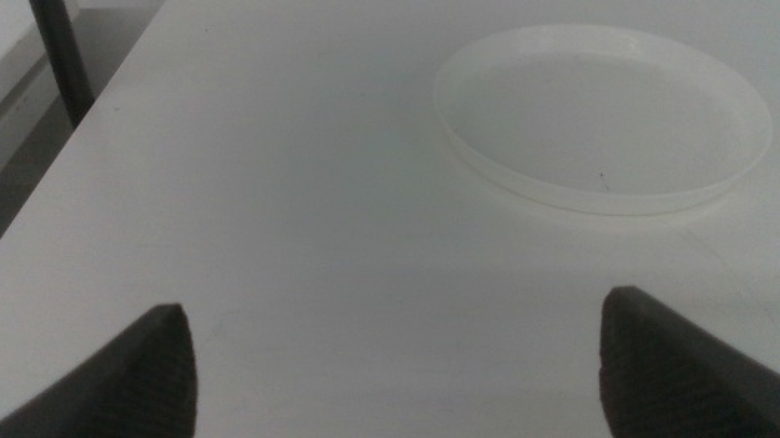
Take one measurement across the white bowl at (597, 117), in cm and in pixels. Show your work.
Physical size ~ 18.0 cm
Edges: (440, 119), (770, 119)
Apparent size = 770 - 440 = 330 px
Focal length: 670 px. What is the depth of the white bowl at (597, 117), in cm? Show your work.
Distance from the camera = focal length * physical size / apparent size = 670 * 18.0 / 330 = 36.5 cm
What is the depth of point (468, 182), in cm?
35.5
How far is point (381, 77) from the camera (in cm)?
44.4
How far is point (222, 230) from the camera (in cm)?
33.0
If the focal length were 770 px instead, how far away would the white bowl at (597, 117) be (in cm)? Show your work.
Distance from the camera = focal length * physical size / apparent size = 770 * 18.0 / 330 = 42.0 cm
